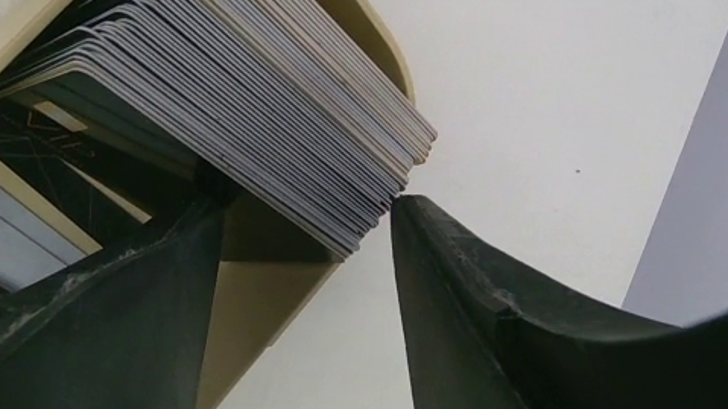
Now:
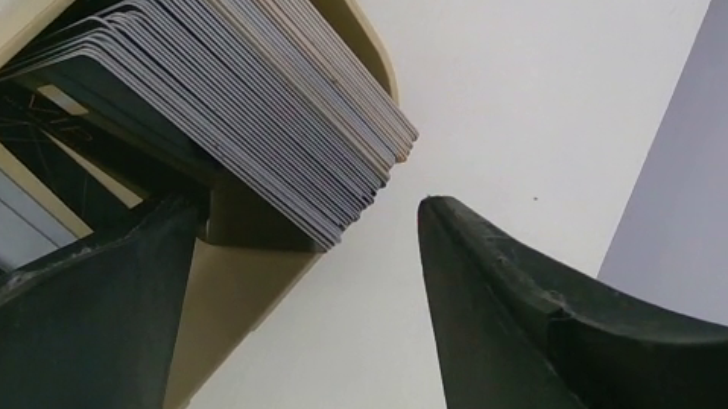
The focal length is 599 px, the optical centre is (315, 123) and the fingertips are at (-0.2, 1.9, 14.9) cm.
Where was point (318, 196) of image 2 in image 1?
[333, 204]
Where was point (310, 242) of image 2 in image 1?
[327, 252]
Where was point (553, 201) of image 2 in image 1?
[589, 187]
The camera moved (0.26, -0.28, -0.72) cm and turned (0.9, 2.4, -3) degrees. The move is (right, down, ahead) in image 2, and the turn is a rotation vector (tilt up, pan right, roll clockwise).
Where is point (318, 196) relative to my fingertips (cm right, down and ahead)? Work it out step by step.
Match in image 1: (333, 204)
Lens distortion: too large to triangulate
Depth by eye ≈ 15.4 cm
Right of the camera = (x − centre x) × depth ÷ focal length = (318 − 315) × 15.4 ÷ 599 = 0.1 cm
Down from the camera = (y − centre y) × depth ÷ focal length = (196 − 123) × 15.4 ÷ 599 = 1.9 cm
From the fingertips = (right, down, depth) − fingertips = (0.1, 1.9, 15.4) − (-0.2, 1.9, 14.9) = (0.3, 0.0, 0.5) cm
Between the fingers? yes
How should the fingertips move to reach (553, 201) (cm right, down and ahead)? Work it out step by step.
Match in image 1: (589, 187)
Lens distortion: small
With the camera's turn undone = (589, 187) rotated by (-0.9, -2.4, 3) degrees = (556, 209)
Disparity in y = 209 − 201 = 8 px, too small to triangulate
Depth by eye ≈ 31.4 cm
Right of the camera = (x − centre x) × depth ÷ focal length = (553 − 315) × 31.4 ÷ 599 = 12.5 cm
Down from the camera = (y − centre y) × depth ÷ focal length = (201 − 123) × 31.4 ÷ 599 = 4.1 cm
From the fingertips = (right, down, depth) − fingertips = (12.5, 4.1, 31.4) − (-0.2, 1.9, 14.9) = (12.7, 2.2, 16.5) cm
Between the fingers? no
